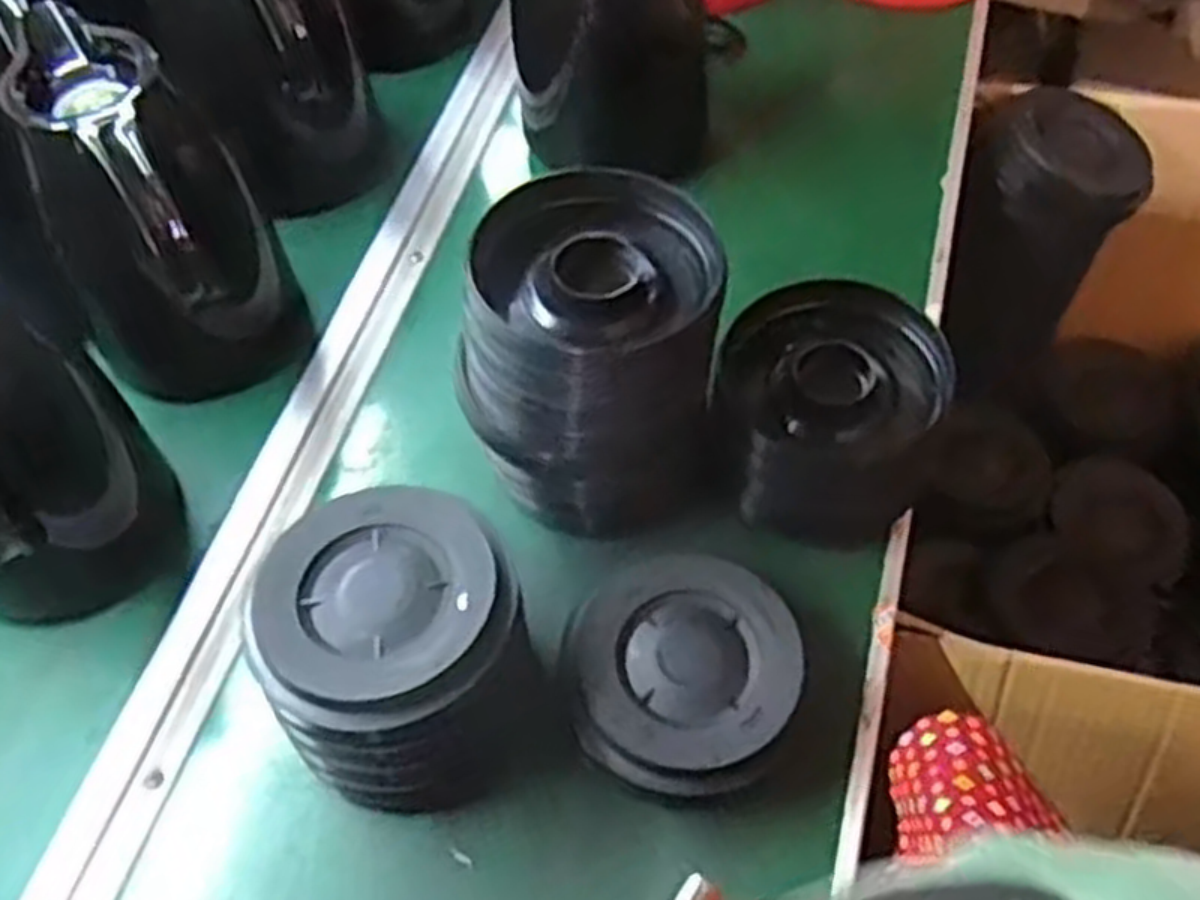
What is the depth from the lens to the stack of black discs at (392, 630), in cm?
53.5
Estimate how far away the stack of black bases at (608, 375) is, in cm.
59.1
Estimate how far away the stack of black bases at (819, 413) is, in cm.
61.0
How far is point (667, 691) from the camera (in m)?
0.52
